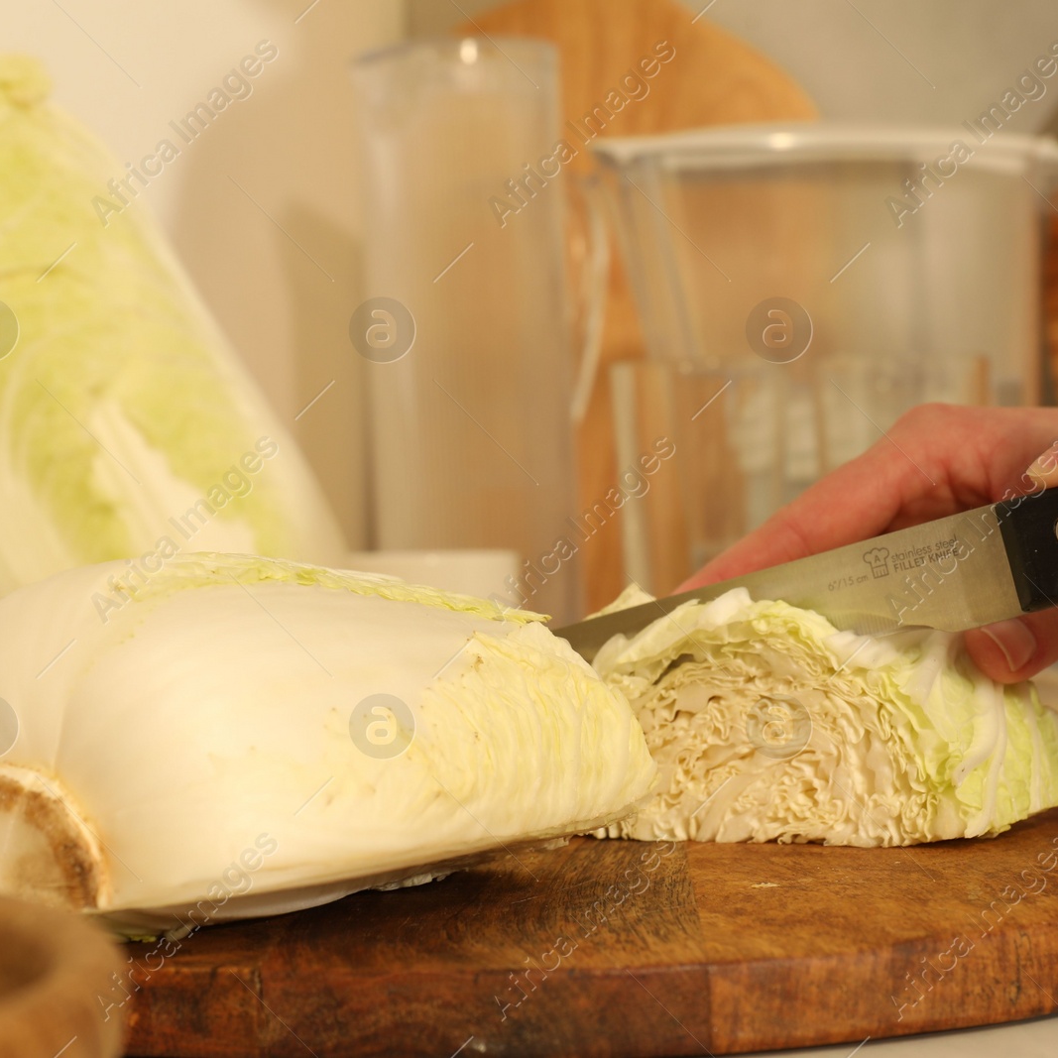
### How wide do my fingers need to spread to hold the stainless steel knife blade, in centimeters?
2.7

### Compare the depth of the glass pitcher @ [874, 246] and the stainless steel knife blade. Which is farther?
glass pitcher

### Find the distance between the glass pitcher @ [874, 246] and the halved chinese cabbage @ [240, 740]. Report lengths in centimeters.
48.1

